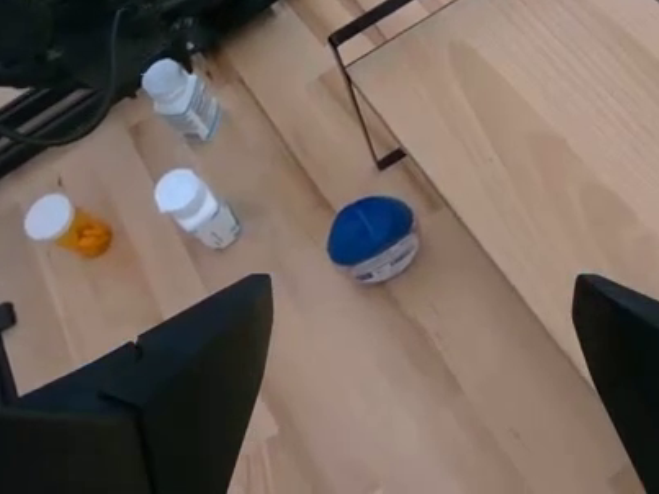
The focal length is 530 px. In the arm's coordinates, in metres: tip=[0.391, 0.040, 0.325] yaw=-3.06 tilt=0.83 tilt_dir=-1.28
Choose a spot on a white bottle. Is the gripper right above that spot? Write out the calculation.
White bottle: at (183, 198)
Spot straight below the gripper: (488, 413)
Offset right in the picture ≈ -0.229 m
Offset up in the picture ≈ 0.161 m
Picture right, in the arm's axes = (cos(yaw), sin(yaw)) = (cos(-3.06), sin(-3.06)) = (-0.997, -0.082)
Picture up, in the arm's axes = (-sin(yaw), cos(yaw)) = (0.082, -0.997)
Move = offset right · picture right + offset up · picture up = -0.229 · (-0.997, -0.082) + 0.161 · (0.082, -0.997) = (0.242, -0.142) m
Target = tip + move = (0.391, 0.040) + (0.242, -0.142) = (0.633, -0.102) m
Length of the move = √(0.242² + (-0.142)²) = 0.281 m
Lined up (within 0.02 m)? 0.281 ≥ 0.02, so no
